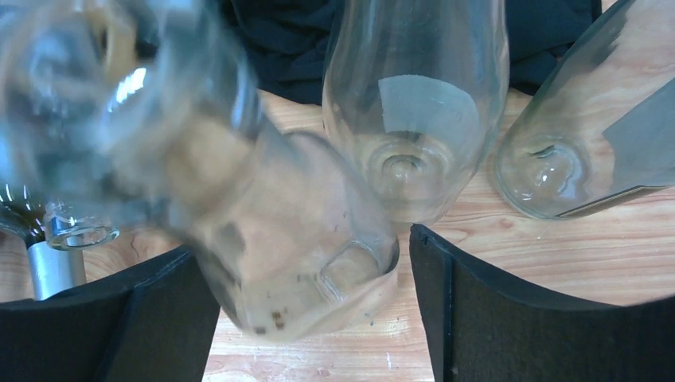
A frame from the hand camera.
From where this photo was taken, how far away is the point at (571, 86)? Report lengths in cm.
From the lens, the point at (571, 86) is about 18 cm away.
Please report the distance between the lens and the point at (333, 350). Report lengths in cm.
The range from the camera to the point at (333, 350) is 26 cm.
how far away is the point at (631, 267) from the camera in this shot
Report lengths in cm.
Measured from the camera, the point at (631, 267) is 24 cm away.
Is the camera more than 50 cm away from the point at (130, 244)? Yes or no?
no
